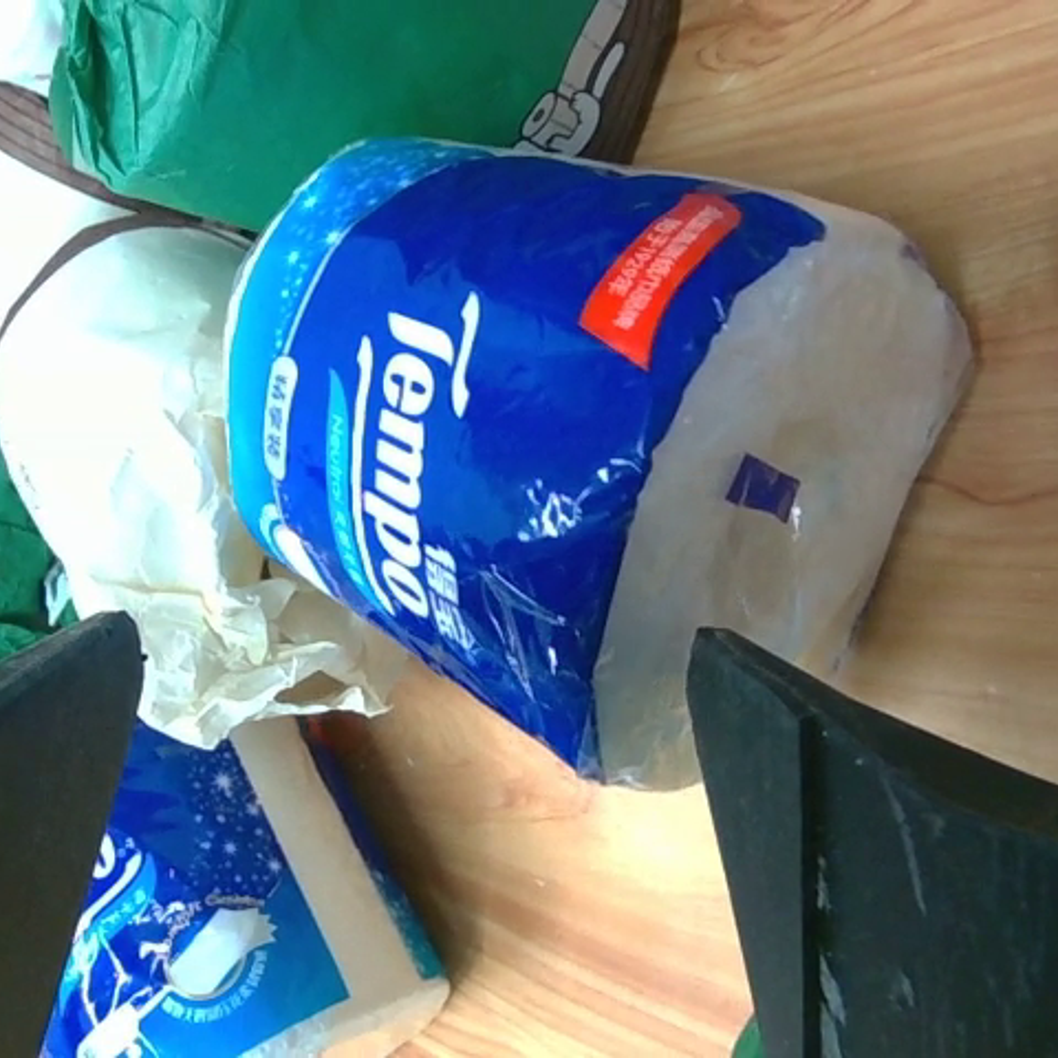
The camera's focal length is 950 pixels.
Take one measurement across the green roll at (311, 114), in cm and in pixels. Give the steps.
Physical size: about 14.4 cm
Opposite edges: (54, 114), (644, 114)
Size in pixels = 644 - 54 = 590 px
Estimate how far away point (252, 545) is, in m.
0.223
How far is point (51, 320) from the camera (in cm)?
25.9
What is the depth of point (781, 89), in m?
0.221
